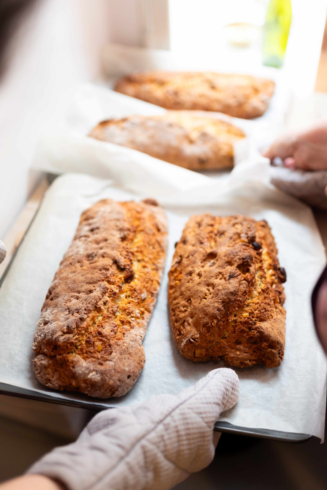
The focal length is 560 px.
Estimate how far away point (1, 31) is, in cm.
69.6
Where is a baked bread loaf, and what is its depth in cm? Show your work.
Location: (102, 300)
Edge pixels: (72, 390), (134, 203)
Size in the image = √((134 - 72)² + (390 - 203)²) = 197 px
Real size ≈ 23.1 cm
Depth = focal length × real size / size in the image = 560 × 23.1 / 197 = 65.7 cm
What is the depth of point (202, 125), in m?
0.892
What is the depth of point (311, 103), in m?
0.924
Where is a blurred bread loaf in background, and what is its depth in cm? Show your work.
Location: (201, 91)
Edge pixels: (116, 84), (270, 97)
Size in the image = √((270 - 116)² + (97 - 84)²) = 155 px
Real size ≈ 26.9 cm
Depth = focal length × real size / size in the image = 560 × 26.9 / 155 = 97.2 cm
